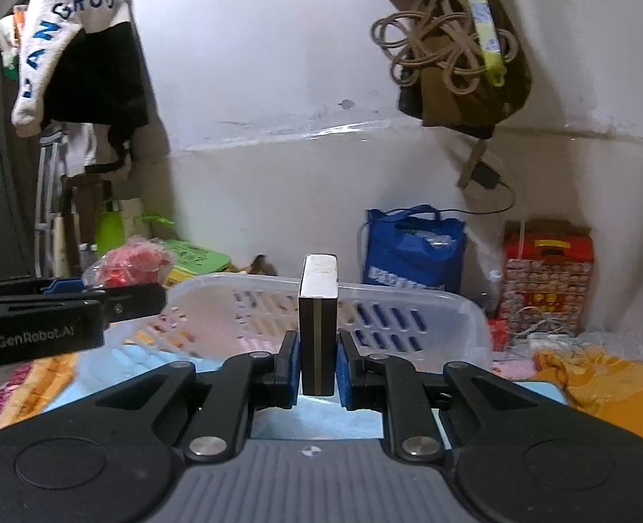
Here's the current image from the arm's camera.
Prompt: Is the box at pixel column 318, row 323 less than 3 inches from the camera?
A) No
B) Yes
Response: A)

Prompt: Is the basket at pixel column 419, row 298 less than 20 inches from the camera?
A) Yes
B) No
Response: A)

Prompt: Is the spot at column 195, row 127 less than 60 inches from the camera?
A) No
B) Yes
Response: B)

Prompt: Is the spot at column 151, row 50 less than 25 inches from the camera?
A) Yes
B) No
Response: B)

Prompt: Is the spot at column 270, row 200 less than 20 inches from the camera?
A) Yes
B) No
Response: B)

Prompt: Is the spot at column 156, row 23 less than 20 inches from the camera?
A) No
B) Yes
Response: A)

